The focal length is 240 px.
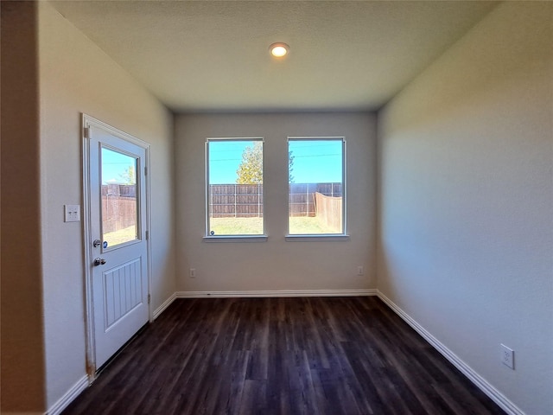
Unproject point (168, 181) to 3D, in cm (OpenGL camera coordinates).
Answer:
(-146, 36, -318)

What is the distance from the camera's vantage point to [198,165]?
3367 millimetres

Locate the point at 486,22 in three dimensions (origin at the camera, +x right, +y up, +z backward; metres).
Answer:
(1.44, 1.27, -1.62)

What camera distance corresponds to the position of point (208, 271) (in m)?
3.39

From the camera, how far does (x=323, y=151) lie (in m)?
3.46

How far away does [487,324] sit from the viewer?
165 cm

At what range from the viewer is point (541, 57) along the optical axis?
131cm

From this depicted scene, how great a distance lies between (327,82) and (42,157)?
247 cm

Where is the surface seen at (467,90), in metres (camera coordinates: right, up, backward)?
(1.46, 0.90, -1.81)

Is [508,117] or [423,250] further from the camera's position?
[423,250]

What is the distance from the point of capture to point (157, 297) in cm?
289

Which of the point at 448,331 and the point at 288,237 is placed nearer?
the point at 448,331

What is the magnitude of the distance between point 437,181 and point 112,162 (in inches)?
116

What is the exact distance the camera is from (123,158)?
227 cm

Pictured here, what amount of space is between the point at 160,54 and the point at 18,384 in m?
2.54

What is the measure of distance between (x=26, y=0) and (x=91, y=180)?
113 cm

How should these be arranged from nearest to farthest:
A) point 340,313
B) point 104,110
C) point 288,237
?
point 104,110 < point 340,313 < point 288,237

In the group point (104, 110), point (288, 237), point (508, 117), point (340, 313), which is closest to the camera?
point (508, 117)

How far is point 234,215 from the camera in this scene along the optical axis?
3.45 meters

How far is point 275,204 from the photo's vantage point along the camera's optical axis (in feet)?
11.1

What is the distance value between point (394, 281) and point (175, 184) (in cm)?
320

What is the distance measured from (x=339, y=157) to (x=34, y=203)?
3207mm

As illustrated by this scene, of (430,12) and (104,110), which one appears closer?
(430,12)
